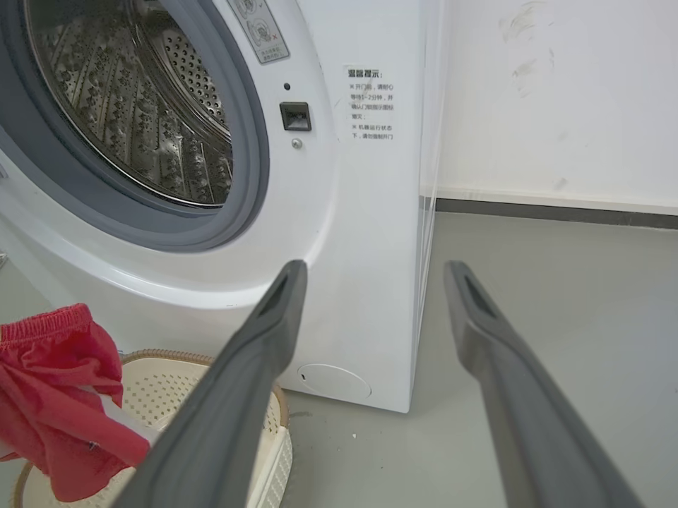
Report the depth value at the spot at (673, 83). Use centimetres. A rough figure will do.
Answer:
61 centimetres
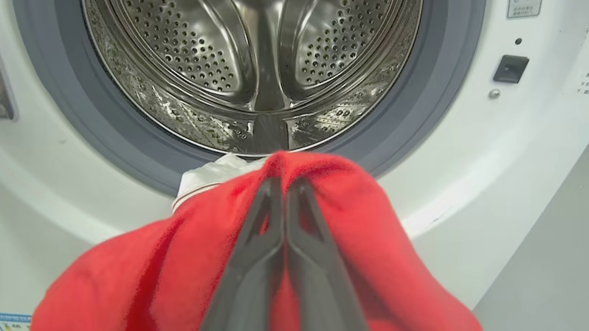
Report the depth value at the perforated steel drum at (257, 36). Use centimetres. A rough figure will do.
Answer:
65 centimetres
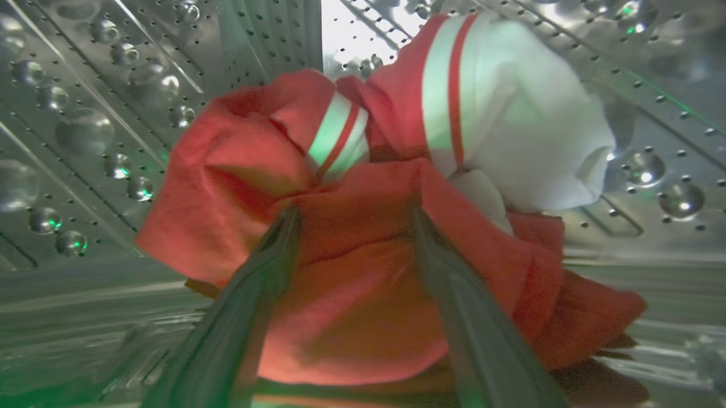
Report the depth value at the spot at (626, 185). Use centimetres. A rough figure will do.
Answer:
22 centimetres
